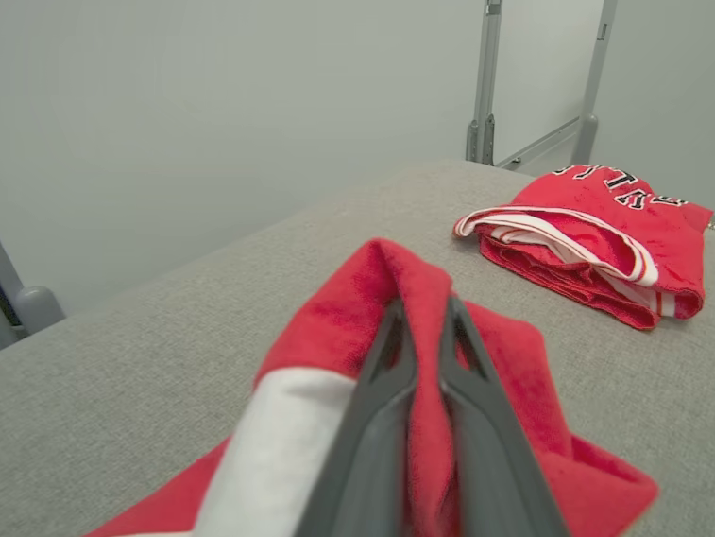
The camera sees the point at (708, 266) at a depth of 35 cm.
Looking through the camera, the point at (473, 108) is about 112 cm away.
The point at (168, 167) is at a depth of 69 cm.
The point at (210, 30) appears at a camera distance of 65 cm.
